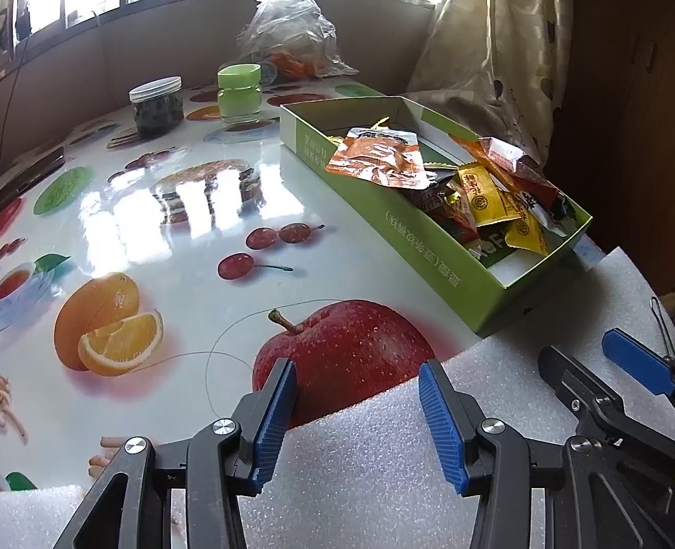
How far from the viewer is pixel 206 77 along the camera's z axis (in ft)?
1.590

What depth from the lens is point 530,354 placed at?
131mm

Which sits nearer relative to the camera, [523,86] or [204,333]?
[204,333]

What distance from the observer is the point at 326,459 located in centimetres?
9.7

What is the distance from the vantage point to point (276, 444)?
0.266 feet

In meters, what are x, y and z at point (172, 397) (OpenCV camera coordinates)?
(-0.072, 0.052, 0.113)

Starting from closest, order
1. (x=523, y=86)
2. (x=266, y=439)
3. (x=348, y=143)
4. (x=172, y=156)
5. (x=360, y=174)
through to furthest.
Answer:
(x=266, y=439) < (x=360, y=174) < (x=348, y=143) < (x=172, y=156) < (x=523, y=86)

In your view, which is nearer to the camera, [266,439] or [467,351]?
[266,439]

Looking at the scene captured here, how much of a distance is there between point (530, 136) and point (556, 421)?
2.088 feet

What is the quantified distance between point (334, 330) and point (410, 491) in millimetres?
79

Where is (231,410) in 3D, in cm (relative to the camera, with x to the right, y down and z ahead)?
(-4.4, 5.5, 11.3)

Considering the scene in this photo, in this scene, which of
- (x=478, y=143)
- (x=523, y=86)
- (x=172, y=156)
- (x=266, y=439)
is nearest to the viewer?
(x=266, y=439)

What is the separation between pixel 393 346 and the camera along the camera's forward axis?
0.455 ft

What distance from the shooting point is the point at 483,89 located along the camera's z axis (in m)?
0.569

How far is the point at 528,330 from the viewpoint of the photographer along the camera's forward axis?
14.2cm

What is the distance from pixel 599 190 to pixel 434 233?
873 millimetres

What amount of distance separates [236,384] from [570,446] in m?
0.123

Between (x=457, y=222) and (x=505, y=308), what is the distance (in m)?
0.055

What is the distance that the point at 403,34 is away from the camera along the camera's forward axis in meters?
0.586

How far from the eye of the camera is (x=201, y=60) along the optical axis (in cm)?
46.0

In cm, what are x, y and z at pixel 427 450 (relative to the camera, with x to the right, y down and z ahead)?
(3.3, 6.7, 10.1)

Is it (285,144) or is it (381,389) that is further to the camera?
(285,144)

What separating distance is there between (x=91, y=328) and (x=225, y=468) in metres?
0.129
